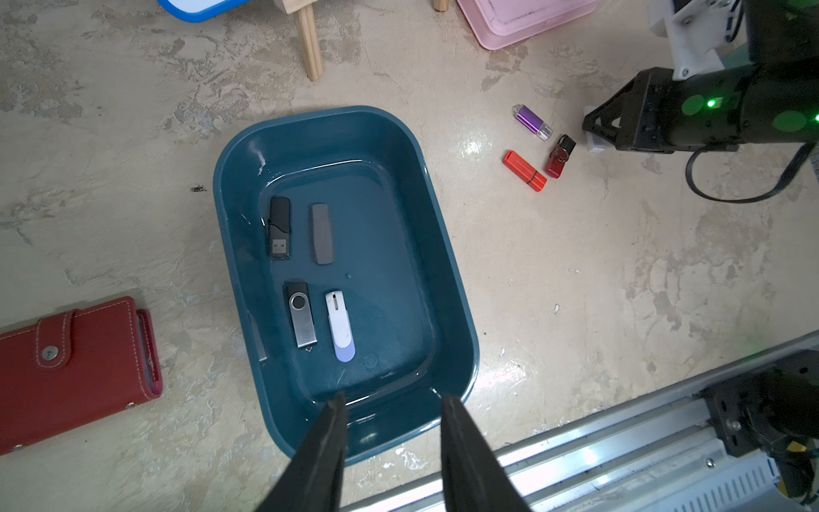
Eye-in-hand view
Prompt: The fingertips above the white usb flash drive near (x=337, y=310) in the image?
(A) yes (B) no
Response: B

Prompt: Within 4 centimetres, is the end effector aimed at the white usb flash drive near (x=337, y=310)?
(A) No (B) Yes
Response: A

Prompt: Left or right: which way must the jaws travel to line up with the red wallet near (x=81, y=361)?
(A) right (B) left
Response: B

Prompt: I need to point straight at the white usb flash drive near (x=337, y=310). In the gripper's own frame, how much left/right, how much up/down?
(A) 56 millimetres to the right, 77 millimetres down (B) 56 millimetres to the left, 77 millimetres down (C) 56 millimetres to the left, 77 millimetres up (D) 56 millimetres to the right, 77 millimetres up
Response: B

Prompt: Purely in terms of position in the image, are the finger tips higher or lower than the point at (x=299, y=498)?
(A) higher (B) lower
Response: A

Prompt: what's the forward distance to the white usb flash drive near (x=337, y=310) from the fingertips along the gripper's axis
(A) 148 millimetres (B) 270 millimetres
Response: A

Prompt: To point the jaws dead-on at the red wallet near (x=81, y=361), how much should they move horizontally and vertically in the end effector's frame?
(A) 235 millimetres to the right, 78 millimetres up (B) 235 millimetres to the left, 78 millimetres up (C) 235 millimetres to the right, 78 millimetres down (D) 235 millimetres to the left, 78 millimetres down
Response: D

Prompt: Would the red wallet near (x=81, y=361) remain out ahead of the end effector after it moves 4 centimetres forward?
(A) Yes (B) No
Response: A

